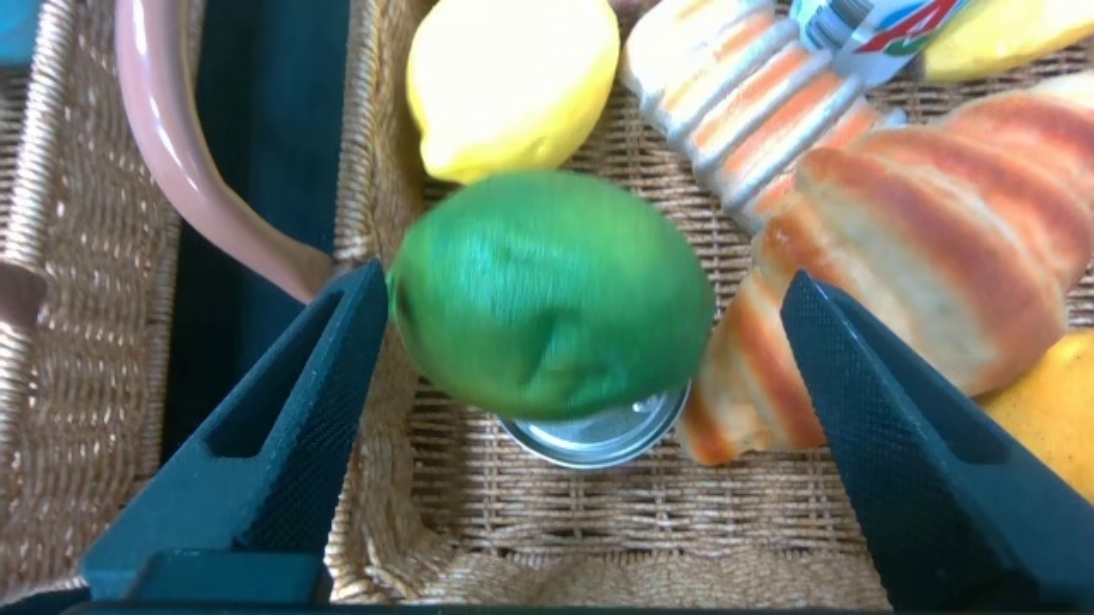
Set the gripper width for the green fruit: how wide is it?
Maybe 2.8 inches.

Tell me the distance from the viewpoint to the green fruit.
The camera is 4.5 inches from the green fruit.

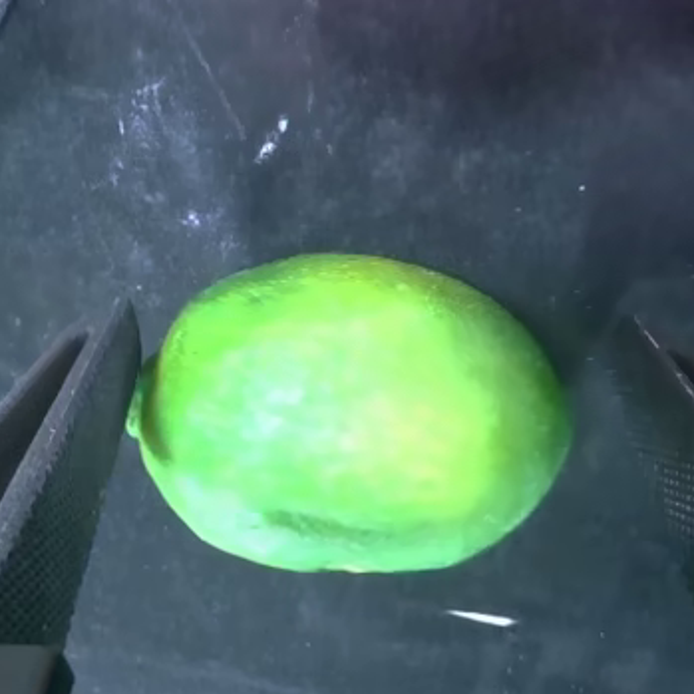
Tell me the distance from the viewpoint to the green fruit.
The camera is 4.2 inches from the green fruit.

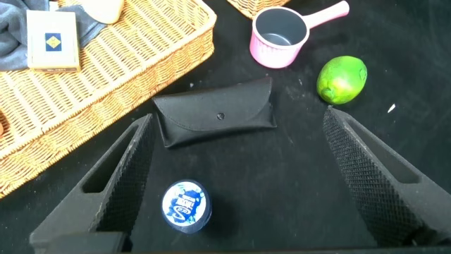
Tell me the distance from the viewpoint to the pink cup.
The camera is 15.2 inches from the pink cup.

